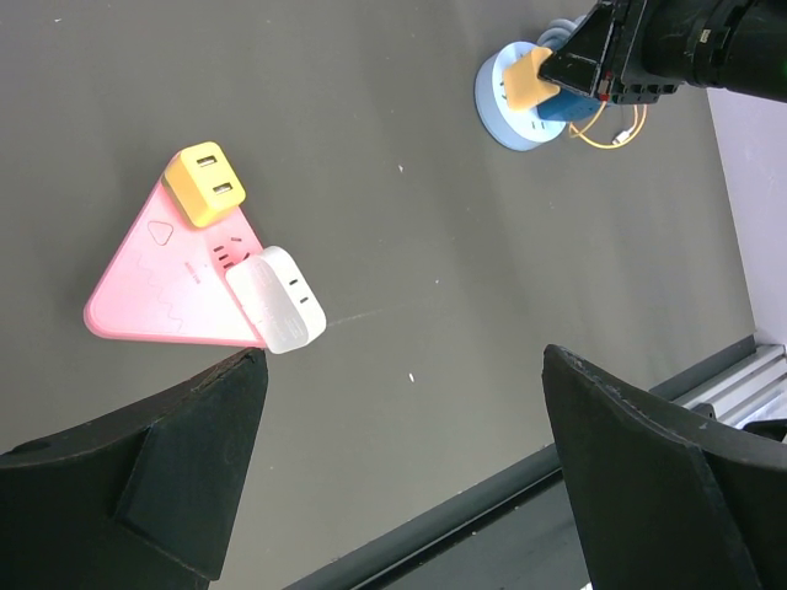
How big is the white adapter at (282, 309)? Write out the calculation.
Actual size ≈ 6.4 cm
Opposite edges: (251, 255), (304, 346)
Size in the image = √((304 - 251)² + (346 - 255)²) = 105 px
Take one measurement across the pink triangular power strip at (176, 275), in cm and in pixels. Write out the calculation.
Actual size ≈ 8.3 cm
Opposite edges: (173, 342), (180, 213)
Size in the image = √((180 - 173)² + (342 - 213)²) = 129 px
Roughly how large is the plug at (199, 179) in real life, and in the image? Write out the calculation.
Actual size ≈ 4.3 cm
Opposite edges: (182, 150), (222, 216)
Size in the image = √((222 - 182)² + (216 - 150)²) = 77 px
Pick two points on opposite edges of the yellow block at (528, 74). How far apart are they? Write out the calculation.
Actual size ≈ 4.5 cm
Opposite edges: (525, 56), (535, 106)
Size in the image = √((535 - 525)² + (106 - 56)²) = 51 px
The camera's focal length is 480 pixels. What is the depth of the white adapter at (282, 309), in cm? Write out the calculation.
Distance from the camera = focal length · actual size / size in the image = 480 · 6.4 / 105 = 29.3 cm
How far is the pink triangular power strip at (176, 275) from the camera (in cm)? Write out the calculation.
Distance from the camera = focal length · actual size / size in the image = 480 · 8.3 / 129 = 30.9 cm
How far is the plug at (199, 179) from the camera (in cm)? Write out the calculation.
Distance from the camera = focal length · actual size / size in the image = 480 · 4.3 / 77 = 26.8 cm
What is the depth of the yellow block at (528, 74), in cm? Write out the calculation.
Distance from the camera = focal length · actual size / size in the image = 480 · 4.5 / 51 = 42.4 cm
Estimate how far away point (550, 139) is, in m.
0.481
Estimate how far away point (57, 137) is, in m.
0.312
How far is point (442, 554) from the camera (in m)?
0.425
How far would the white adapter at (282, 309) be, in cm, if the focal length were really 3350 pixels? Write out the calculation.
Distance from the camera = focal length · actual size / size in the image = 3350 · 6.4 / 105 = 204.2 cm
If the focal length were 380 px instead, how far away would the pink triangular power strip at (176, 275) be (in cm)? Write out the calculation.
Distance from the camera = focal length · actual size / size in the image = 380 · 8.3 / 129 = 24.4 cm
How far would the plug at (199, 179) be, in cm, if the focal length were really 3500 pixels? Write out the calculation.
Distance from the camera = focal length · actual size / size in the image = 3500 · 4.3 / 77 = 195.5 cm
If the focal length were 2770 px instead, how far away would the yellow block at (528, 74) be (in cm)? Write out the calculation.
Distance from the camera = focal length · actual size / size in the image = 2770 · 4.5 / 51 = 244.4 cm
